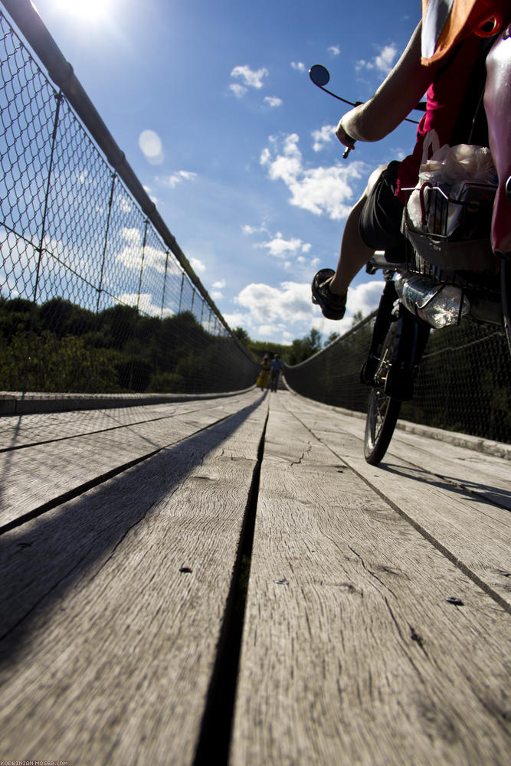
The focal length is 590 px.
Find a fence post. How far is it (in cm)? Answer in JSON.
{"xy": [41, 240], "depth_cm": 245.6}
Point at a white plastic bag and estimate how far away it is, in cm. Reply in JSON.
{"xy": [449, 181], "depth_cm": 119.0}
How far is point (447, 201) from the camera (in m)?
1.185
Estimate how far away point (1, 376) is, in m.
2.363
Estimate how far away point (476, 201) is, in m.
1.144
